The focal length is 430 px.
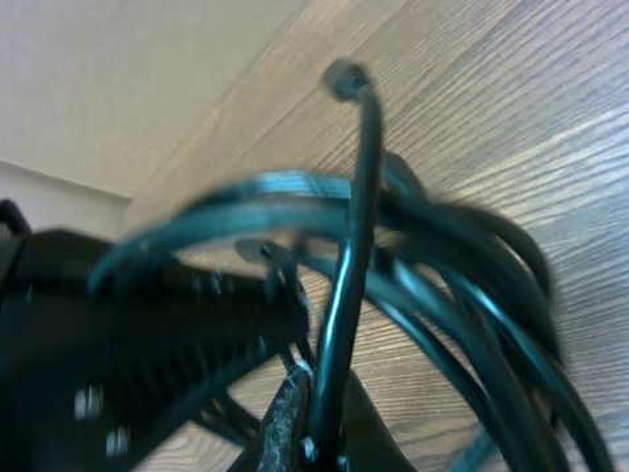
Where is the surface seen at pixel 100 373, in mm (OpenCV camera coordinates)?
(-55, 35, 111)

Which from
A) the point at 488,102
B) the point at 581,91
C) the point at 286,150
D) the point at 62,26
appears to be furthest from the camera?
the point at 62,26

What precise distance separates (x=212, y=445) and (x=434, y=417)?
32.4 cm

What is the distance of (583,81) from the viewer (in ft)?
0.853

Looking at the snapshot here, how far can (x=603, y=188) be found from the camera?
23.8cm

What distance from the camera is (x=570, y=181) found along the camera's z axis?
25.3 cm

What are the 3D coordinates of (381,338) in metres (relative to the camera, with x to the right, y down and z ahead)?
(0.055, 0.083, 0.343)

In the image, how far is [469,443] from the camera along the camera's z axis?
10.54 inches

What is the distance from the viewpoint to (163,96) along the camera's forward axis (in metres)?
0.746

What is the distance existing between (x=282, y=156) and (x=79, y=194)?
73.8cm

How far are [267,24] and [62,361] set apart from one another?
2.026ft

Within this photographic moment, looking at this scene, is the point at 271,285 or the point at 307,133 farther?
the point at 307,133

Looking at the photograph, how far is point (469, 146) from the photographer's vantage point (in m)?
0.317

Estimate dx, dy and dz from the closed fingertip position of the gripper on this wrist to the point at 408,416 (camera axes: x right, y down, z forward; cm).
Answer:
(6.5, 9.8, 21.3)

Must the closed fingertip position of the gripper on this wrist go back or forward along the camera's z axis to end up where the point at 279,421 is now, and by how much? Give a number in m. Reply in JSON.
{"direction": "back", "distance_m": 0.025}

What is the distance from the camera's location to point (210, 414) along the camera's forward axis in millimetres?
139

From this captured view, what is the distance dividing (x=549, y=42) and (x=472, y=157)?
0.092 metres

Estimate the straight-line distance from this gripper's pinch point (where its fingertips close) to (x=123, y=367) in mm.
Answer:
60

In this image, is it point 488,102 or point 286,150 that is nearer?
point 488,102

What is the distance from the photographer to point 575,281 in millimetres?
239

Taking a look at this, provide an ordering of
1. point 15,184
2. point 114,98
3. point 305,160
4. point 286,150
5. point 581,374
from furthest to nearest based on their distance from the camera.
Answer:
1. point 15,184
2. point 114,98
3. point 286,150
4. point 305,160
5. point 581,374

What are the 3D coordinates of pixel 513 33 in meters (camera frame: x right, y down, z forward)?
(0.149, -0.152, 0.309)

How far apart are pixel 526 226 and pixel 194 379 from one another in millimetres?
228

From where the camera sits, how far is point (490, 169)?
11.80 inches

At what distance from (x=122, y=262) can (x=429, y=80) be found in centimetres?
32.5

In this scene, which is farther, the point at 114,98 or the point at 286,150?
the point at 114,98

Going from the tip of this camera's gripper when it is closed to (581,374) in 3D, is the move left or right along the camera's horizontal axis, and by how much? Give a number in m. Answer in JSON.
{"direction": "right", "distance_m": 0.143}
